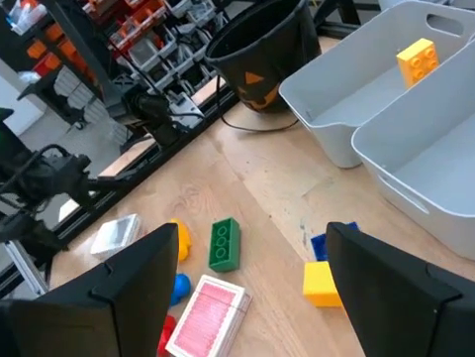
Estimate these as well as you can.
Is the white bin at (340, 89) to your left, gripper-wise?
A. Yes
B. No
B. No
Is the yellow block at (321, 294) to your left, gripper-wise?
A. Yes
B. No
B. No
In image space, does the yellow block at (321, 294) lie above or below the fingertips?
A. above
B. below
B. below
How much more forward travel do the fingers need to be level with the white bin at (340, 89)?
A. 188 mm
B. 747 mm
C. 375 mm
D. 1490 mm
C. 375 mm
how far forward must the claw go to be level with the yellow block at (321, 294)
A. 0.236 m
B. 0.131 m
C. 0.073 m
B. 0.131 m
